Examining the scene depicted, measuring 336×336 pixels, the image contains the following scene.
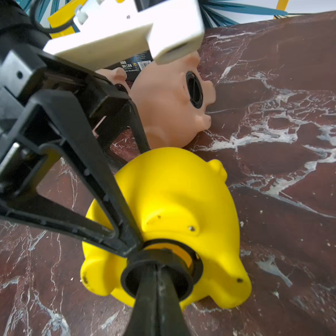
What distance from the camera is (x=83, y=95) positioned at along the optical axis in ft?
0.410

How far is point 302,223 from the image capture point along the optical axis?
6.86 inches

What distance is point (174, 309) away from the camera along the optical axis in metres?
0.067

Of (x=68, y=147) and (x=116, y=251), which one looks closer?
(x=68, y=147)

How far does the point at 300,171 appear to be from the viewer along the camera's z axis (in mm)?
200

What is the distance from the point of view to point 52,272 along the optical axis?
236 mm

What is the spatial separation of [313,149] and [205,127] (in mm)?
113

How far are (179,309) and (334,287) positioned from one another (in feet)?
0.467

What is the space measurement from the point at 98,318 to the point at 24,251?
0.178 m

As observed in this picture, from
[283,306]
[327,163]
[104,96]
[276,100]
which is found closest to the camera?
[104,96]

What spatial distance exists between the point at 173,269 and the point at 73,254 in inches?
8.22

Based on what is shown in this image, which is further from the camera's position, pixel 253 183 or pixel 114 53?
pixel 253 183

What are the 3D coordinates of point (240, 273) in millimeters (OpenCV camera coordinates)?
(36, 49, 98)

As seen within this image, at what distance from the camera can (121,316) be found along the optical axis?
181 mm

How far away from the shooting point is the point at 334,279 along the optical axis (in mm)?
148

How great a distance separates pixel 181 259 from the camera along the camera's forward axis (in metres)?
0.092

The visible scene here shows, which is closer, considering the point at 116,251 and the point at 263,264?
the point at 116,251

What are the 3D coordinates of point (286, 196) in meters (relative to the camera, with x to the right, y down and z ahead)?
(0.113, 0.025, 0.191)

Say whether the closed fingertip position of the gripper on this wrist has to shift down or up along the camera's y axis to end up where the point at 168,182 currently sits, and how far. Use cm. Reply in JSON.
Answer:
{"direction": "up", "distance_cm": 4.2}

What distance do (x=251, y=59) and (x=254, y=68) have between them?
0.030 m

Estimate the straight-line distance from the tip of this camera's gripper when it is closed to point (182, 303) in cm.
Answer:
4.7

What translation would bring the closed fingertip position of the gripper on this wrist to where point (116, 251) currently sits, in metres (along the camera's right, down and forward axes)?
(-0.021, -0.008, 0.003)

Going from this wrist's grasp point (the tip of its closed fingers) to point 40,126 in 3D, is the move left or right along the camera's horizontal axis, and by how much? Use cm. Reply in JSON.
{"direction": "left", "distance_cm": 4.5}

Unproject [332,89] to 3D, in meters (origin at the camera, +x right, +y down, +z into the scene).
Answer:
(0.198, -0.089, 0.243)

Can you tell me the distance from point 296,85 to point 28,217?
0.326m

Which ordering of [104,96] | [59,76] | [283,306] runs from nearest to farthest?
1. [59,76]
2. [104,96]
3. [283,306]

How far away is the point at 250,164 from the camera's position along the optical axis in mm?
225
